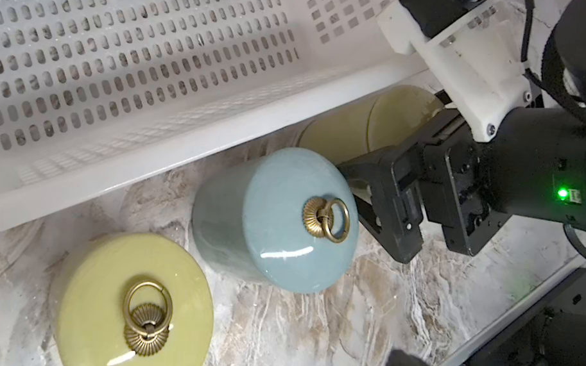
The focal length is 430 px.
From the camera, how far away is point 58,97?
0.854 ft

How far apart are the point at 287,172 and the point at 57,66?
0.553ft

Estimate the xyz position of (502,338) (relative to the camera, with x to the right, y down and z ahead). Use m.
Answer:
(0.178, 0.126, 0.469)

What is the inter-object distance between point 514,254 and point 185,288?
0.392m

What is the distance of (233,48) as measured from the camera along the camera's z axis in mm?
344

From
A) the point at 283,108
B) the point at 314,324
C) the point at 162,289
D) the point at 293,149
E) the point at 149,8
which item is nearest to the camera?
the point at 162,289

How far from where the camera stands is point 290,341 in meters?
0.351

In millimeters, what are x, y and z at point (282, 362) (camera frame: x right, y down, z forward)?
(-13, 124, 346)

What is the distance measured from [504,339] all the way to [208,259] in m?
0.299

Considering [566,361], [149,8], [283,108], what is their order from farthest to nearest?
[566,361] → [149,8] → [283,108]

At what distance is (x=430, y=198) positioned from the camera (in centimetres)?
28.1

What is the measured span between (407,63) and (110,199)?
0.214 meters

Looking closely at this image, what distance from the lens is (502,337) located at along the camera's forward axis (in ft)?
1.545

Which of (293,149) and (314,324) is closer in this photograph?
(293,149)

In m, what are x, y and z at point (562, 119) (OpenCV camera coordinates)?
(0.126, -0.032, 0.252)

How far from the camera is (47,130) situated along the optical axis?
25.6cm

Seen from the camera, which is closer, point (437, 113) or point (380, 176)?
point (380, 176)

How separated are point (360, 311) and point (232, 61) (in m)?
0.218

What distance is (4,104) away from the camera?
23.9 cm

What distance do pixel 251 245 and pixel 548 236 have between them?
15.92 inches

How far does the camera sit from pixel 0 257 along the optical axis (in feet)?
0.782

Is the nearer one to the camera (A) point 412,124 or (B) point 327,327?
(A) point 412,124

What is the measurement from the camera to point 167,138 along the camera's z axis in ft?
0.668
